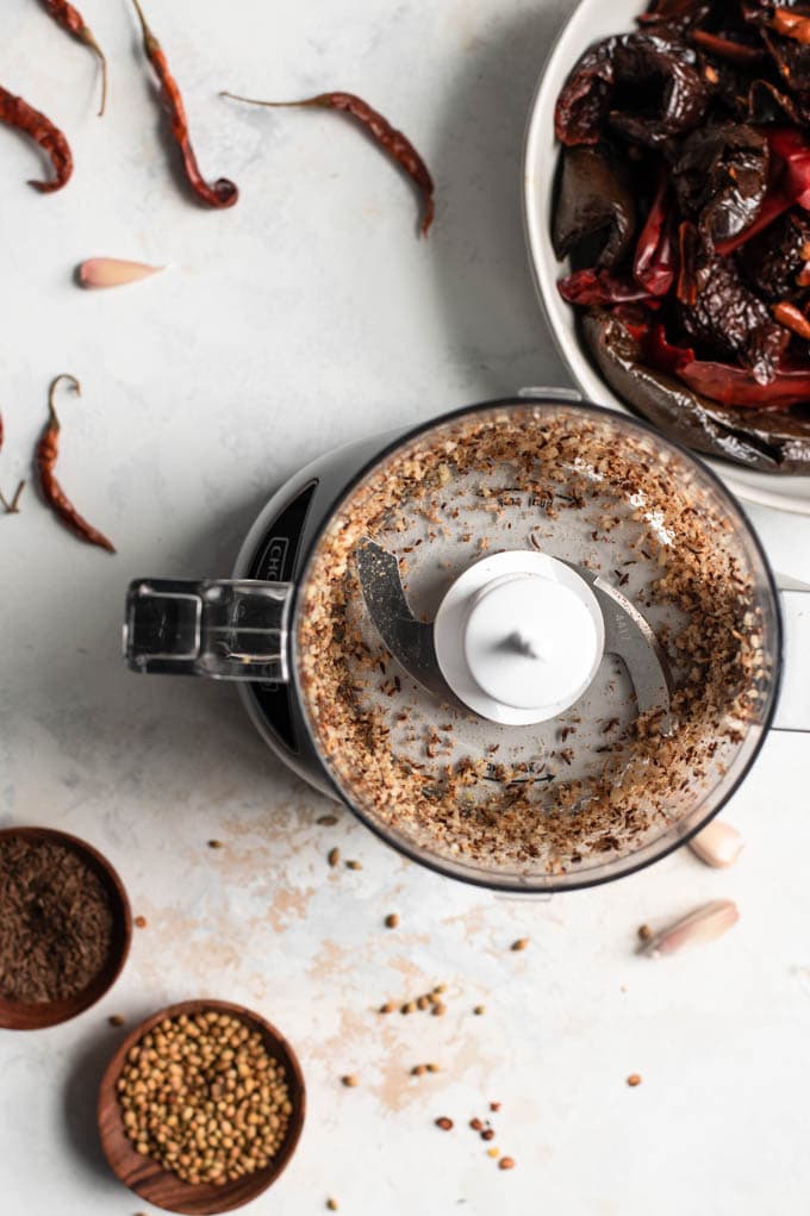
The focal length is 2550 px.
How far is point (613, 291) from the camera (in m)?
0.76
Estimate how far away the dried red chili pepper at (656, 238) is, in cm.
75.4
